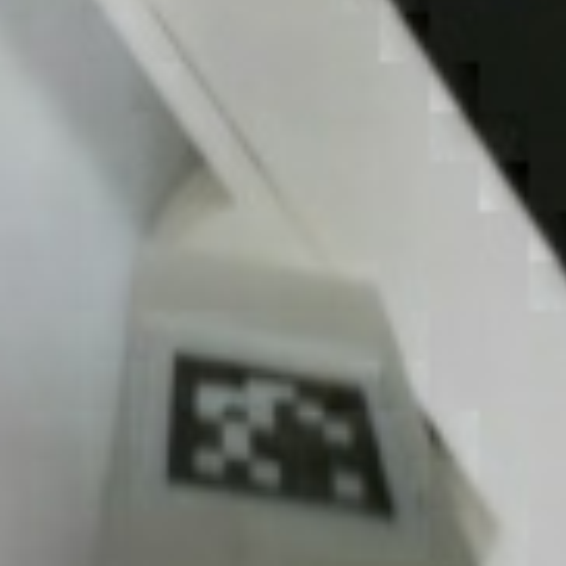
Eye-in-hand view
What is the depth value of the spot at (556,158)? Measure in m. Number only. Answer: 0.159
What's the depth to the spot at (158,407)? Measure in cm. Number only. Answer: 8.8
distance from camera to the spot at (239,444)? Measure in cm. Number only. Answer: 8.6
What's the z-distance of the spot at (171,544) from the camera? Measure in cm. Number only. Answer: 7.3
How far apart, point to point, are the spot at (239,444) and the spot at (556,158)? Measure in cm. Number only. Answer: 8.9
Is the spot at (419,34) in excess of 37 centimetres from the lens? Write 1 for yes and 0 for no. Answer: 0
